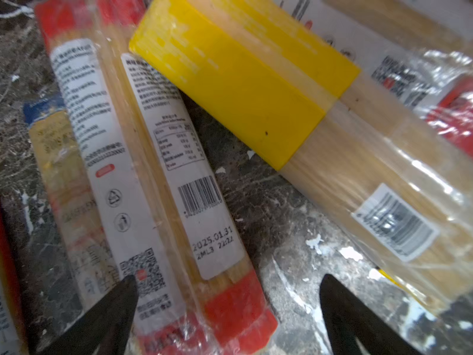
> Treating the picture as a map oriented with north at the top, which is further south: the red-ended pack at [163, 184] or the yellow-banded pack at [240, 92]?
the red-ended pack
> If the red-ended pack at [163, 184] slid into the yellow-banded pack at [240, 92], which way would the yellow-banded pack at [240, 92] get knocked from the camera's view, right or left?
right
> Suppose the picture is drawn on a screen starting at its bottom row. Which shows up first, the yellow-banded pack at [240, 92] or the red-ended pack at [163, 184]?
the red-ended pack
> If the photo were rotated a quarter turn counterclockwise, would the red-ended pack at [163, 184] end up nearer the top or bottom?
bottom
